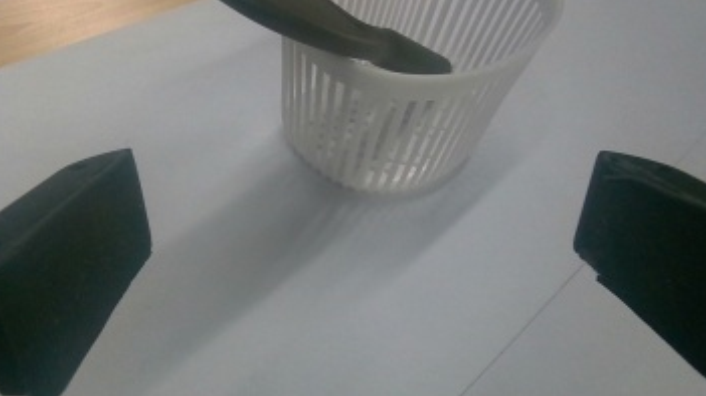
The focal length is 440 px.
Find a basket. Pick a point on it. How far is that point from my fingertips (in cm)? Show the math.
Where the fingertips would meet: pixel (353, 188), depth ≈ 10.8 cm
Basket: pixel (385, 127), depth ≈ 18.8 cm
Ahead = object depth - fingertip depth = 18.8 - 10.8 = 8.0 cm
Right of the fingertips ≈ 1.7 cm
Down from the fingertips ≈ -3.0 cm
Total distance = √(ahead² + right² + down²) = √(8.0² + 1.7² + (-3.0)²) = 8.7 cm
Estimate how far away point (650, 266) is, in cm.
7.2
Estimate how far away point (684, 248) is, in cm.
6.7
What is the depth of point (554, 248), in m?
0.242
